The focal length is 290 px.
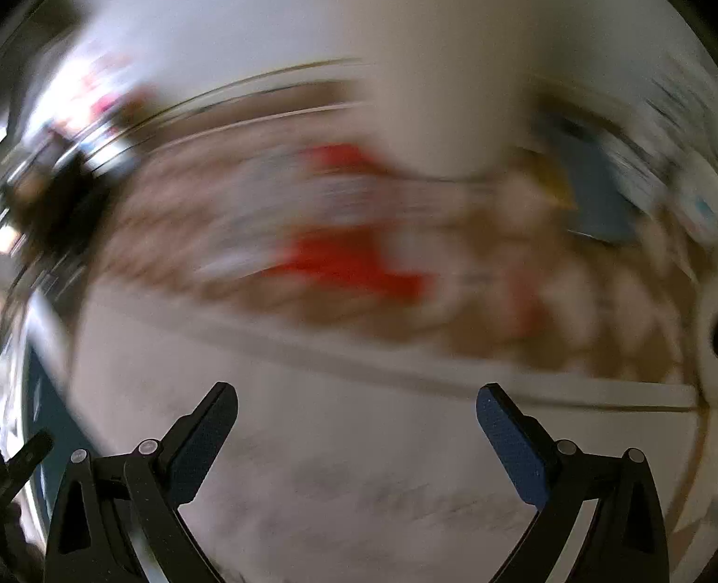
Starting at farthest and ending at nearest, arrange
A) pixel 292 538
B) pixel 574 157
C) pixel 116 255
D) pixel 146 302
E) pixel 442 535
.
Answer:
pixel 116 255, pixel 146 302, pixel 574 157, pixel 292 538, pixel 442 535

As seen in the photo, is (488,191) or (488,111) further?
(488,191)

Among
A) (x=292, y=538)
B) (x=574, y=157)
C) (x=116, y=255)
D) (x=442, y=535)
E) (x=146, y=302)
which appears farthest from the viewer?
(x=116, y=255)

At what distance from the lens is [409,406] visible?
192 millimetres

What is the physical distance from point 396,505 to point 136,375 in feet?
1.037

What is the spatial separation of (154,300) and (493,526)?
408mm

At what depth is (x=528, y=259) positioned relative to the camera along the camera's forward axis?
20.3 centimetres

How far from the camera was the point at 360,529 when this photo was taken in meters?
0.168

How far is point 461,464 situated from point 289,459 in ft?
0.431

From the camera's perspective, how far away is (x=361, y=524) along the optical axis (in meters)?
0.169

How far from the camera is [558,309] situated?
0.186 meters

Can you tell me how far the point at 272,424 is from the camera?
21.1 centimetres

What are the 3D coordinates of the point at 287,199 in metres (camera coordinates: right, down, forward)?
(-0.069, -0.091, 0.270)

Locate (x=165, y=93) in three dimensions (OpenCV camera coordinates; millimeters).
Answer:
(-347, -364, 345)

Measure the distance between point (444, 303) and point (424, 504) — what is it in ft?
0.498

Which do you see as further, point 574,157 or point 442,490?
point 574,157

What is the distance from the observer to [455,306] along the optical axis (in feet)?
0.683

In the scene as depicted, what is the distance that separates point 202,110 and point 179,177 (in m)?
0.147

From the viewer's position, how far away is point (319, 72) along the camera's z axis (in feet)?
0.993

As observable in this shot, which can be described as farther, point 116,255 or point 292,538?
point 116,255

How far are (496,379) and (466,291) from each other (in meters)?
0.070

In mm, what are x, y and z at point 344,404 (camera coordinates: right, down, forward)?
(-10, 84, 203)

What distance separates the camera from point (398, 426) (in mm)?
189
